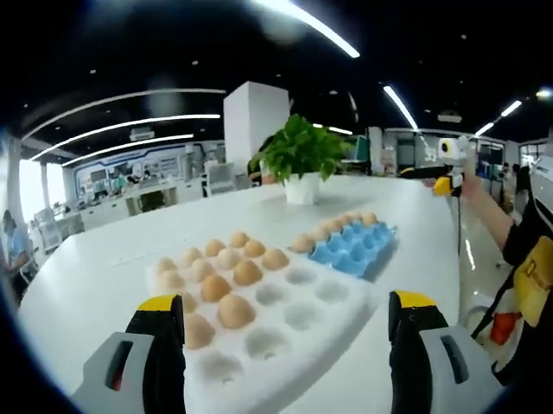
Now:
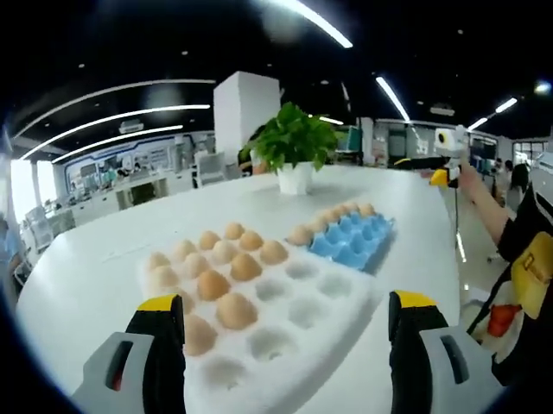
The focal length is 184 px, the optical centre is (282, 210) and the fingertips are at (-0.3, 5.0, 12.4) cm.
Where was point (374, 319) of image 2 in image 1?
[369, 324]
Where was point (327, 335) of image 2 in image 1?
[321, 338]
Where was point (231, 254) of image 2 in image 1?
[234, 260]
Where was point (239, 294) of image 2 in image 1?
[239, 296]
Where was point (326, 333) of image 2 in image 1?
[320, 336]
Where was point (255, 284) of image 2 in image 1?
[256, 288]
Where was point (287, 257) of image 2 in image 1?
[288, 263]
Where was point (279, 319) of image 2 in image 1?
[276, 321]
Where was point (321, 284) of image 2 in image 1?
[319, 289]
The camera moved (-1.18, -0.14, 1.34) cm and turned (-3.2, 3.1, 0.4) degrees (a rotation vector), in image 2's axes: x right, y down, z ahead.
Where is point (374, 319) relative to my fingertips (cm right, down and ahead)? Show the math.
Match in image 1: (369, 324)
Lens distortion: significant, but it mostly cancels in the depth
With the camera's turn undone = (369, 324) rotated by (3.2, -3.1, -0.4) degrees = (355, 307)
Shift in x = 355 - 374 = -19 px
Pixels from centre = 355 - 282 = 73 px
Depth = (focal length * move right - pixels from centre * move ahead) / shift = (184 * (-1.18) - 73 * 1.34) / (-19) = (-217.12 - 97.82) / (-19) = -314.94 / (-19) = 16.6 cm
Right of the camera ≈ 10.7 cm
Down from the camera ≈ 12.7 cm
From the fingertips = (right, down, depth) - fingertips = (10.7, 12.7, 16.6) - (-0.3, 5.0, 12.4) = (11.0, 7.7, 4.2) cm
If I closed now, would that point be between the fingertips? no
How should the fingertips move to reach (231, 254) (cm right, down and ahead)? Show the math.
Match in image 1: (234, 260)
Lens distortion: small
With the camera's turn undone = (234, 260) rotated by (3.2, -3.1, -0.4) degrees = (224, 250)
Shift in x = 224 - 231 = -7 px, too small to triangulate
Depth ≈ 25.6 cm
Right of the camera ≈ -7.5 cm
Down from the camera ≈ 6.4 cm
From the fingertips = (right, down, depth) - fingertips = (-7.5, 6.4, 25.6) - (-0.3, 5.0, 12.4) = (-7.2, 1.4, 13.2) cm
If I closed now, would that point be between the fingertips? no
